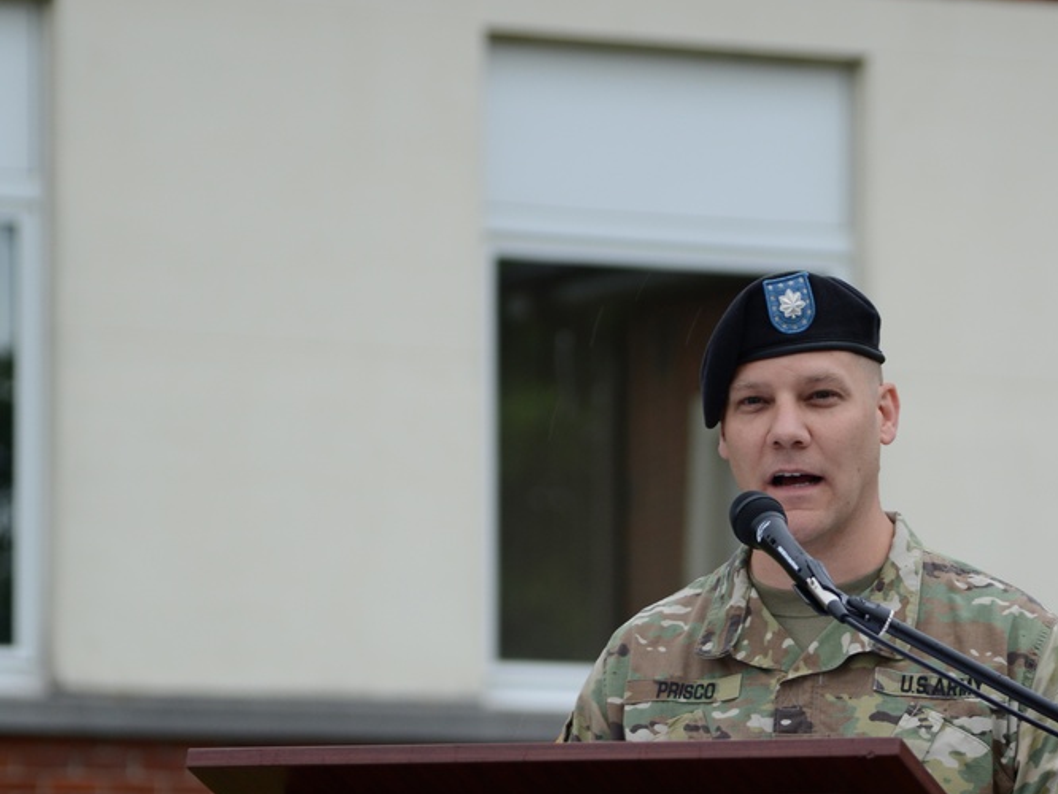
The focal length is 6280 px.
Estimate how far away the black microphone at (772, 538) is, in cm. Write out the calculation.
Edge pixels: (746, 491), (836, 617)
Physical size parallel to the image plane ≈ 17.9 cm
Size in pixels = √((836 - 746)² + (617 - 491)²) = 155 px
Depth = focal length × physical size / size in pixels = 6280 × 17.9 / 155 = 725.2 cm
